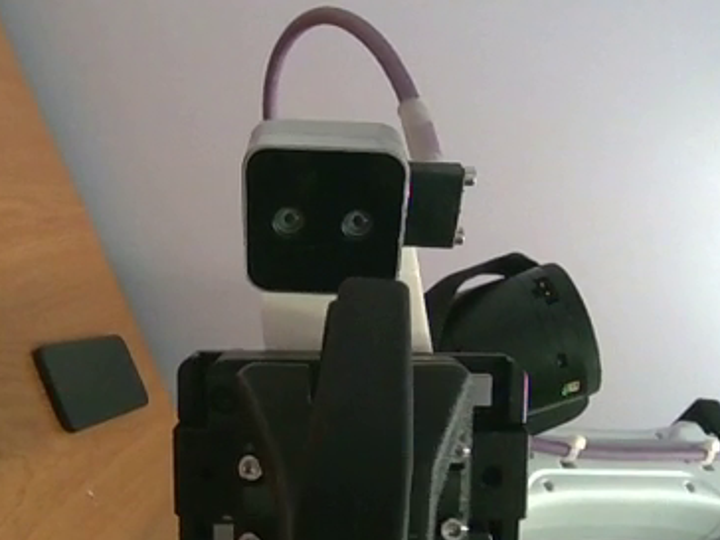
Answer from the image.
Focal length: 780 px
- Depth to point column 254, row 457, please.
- 20.3 centimetres
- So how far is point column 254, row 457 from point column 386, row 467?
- 11.9 centimetres
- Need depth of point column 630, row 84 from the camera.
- 78.8 centimetres
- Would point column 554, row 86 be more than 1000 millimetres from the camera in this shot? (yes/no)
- no
